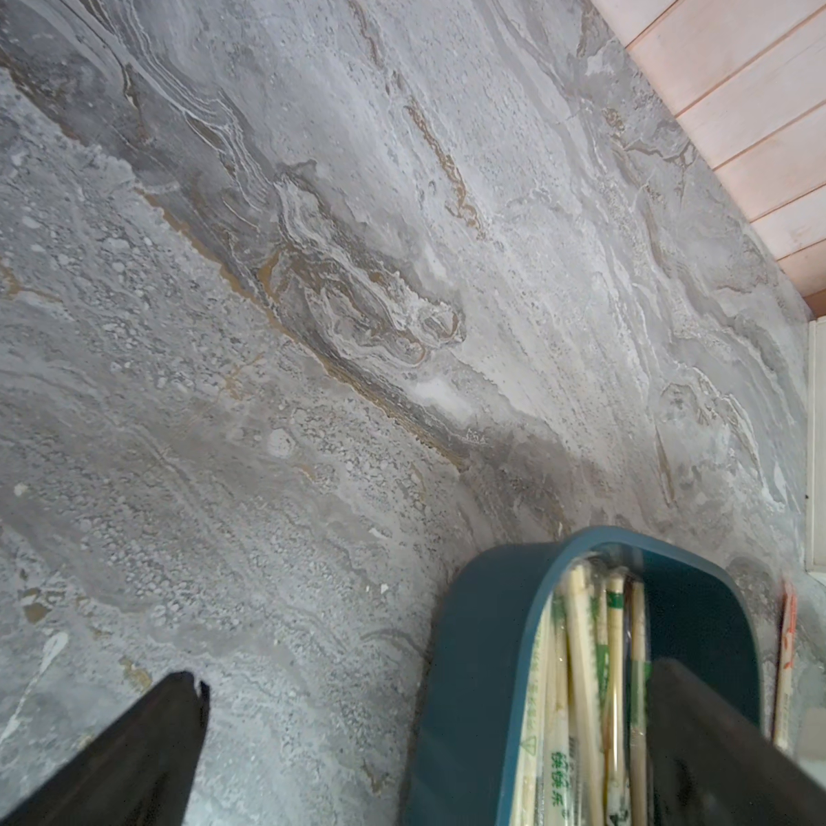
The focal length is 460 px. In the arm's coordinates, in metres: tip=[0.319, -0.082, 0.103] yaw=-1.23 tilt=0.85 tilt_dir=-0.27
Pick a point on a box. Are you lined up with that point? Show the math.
Box: at (474, 681)
Spot straight below the gripper: (287, 614)
Gap right in the image ≈ 0.052 m
Gap up in the image ≈ -0.020 m
Image right, in the arm's axes = (cos(yaw), sin(yaw)) = (cos(-1.23), sin(-1.23)) = (0.334, -0.942)
Image up, in the arm's axes = (-sin(yaw), cos(yaw)) = (0.942, 0.334)
Move = gap right × image right + gap up × image up = 0.052 × (0.334, -0.942) + (-0.020) × (0.942, 0.334) = (-0.001, -0.056) m
Target = tip + move = (0.319, -0.082) + (-0.001, -0.056) = (0.318, -0.138) m
Distance to move = √((-0.001)² + (-0.056)²) = 0.056 m
Lined up (within 0.02 m)? 0.056 ≥ 0.02, so no
